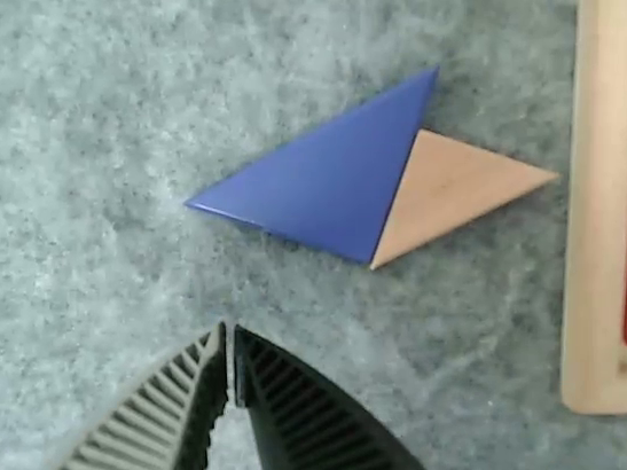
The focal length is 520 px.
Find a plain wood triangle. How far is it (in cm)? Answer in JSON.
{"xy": [448, 188], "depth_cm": 11.1}
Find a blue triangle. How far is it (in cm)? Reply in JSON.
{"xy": [328, 177], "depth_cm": 11.2}
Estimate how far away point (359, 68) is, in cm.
11.4
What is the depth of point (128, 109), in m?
0.12
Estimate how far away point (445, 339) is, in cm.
12.5
